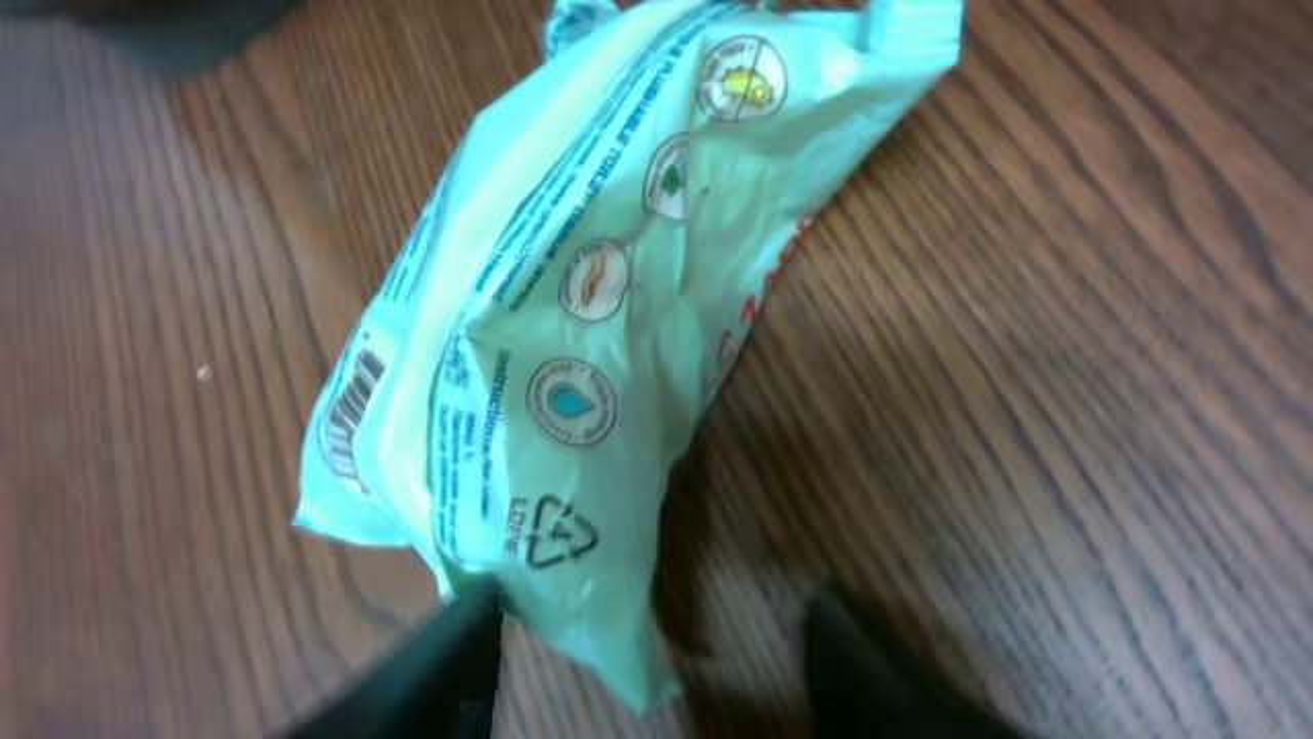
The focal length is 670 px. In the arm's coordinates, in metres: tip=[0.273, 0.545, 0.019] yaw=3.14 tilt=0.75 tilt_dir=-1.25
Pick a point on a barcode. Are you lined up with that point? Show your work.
Barcode: at (353, 417)
Spot straight below the gripper: (648, 610)
Error right in the picture ~ -0.039 m
Error up in the picture ~ 0.027 m
Picture right, in the arm's axes = (cos(yaw), sin(yaw)) = (cos(3.14), sin(3.14)) = (-1.000, 0.002)
Picture up, in the arm's axes = (-sin(yaw), cos(yaw)) = (-0.002, -1.000)
Move = error right * picture right + error up * picture up = -0.039 * (-1.000, 0.002) + 0.027 * (-0.002, -1.000) = (0.039, -0.027) m
New position = tip + move = (0.273, 0.545) + (0.039, -0.027) = (0.312, 0.518) m
Distance to move = sqrt(0.039**2 + (-0.027)**2) = 0.047 m
Lined up (within 0.02 m)? 0.047 >= 0.02, so no
